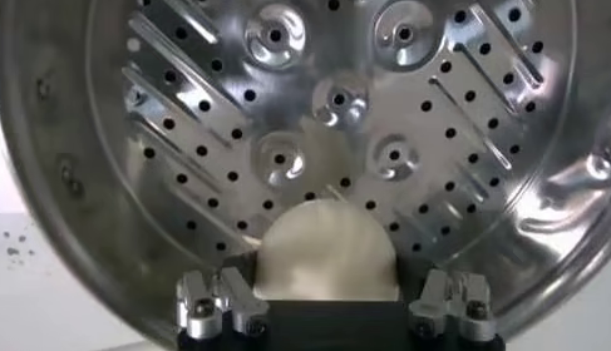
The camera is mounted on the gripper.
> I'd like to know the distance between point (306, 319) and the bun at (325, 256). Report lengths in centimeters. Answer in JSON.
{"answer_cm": 6.3}
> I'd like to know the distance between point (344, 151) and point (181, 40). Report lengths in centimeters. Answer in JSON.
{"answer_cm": 11.5}
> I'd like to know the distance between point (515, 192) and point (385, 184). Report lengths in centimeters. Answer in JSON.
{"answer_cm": 8.7}
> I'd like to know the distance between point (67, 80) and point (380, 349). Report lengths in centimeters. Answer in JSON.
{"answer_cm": 18.8}
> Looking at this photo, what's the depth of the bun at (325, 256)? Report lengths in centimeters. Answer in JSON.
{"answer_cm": 21.2}
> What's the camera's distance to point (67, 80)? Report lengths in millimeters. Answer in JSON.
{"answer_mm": 201}
